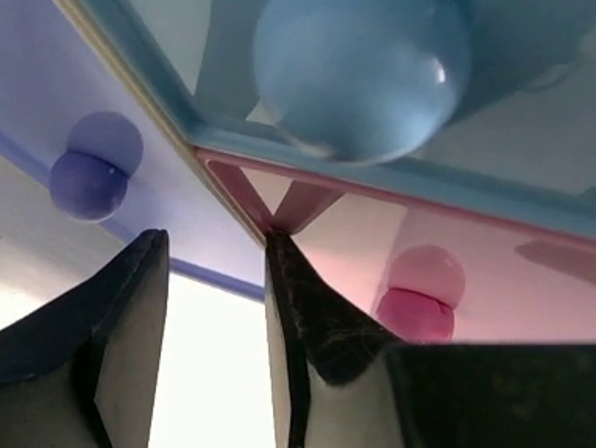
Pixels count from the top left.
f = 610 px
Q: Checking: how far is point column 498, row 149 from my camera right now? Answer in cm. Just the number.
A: 8.4
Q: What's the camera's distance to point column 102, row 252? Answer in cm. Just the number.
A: 22.8
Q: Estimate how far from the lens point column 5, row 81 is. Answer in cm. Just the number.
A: 12.5
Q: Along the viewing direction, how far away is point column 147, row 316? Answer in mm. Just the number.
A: 120
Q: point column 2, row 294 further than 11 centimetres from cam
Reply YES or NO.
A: YES
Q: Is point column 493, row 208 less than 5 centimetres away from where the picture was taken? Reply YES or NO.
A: NO
